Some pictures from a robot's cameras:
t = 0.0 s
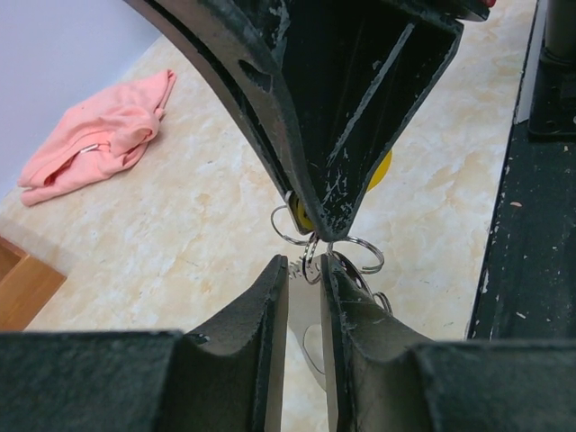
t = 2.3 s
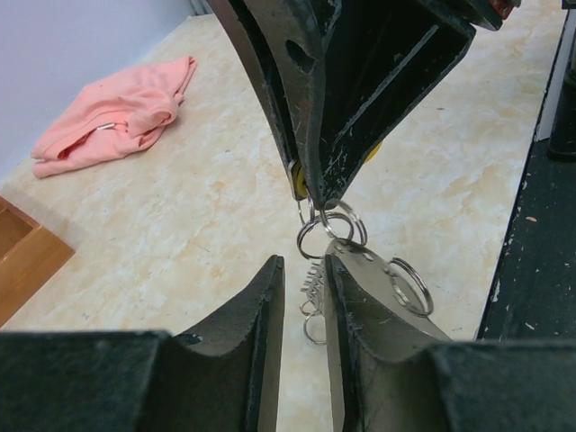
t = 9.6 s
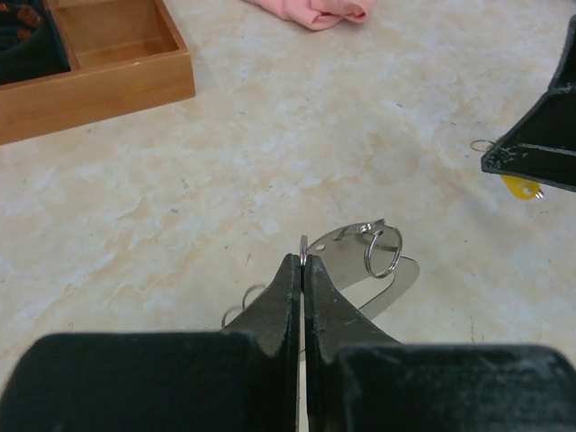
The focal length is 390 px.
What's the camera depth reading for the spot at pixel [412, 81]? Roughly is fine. 40 centimetres
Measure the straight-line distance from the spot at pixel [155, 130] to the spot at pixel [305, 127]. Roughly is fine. 13 centimetres
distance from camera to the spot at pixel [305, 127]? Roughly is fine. 36 centimetres
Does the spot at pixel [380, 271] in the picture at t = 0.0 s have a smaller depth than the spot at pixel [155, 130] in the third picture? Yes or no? yes
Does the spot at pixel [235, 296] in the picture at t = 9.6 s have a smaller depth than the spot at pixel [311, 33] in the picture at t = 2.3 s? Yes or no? no
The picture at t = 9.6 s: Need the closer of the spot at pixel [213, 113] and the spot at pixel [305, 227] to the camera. the spot at pixel [305, 227]
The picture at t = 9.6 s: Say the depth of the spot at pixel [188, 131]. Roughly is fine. 34 centimetres
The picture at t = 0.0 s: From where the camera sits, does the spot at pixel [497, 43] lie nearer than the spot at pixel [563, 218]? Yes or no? no
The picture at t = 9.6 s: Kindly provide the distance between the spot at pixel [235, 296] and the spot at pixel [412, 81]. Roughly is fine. 29 centimetres
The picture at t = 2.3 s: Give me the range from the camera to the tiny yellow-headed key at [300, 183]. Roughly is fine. 15 centimetres
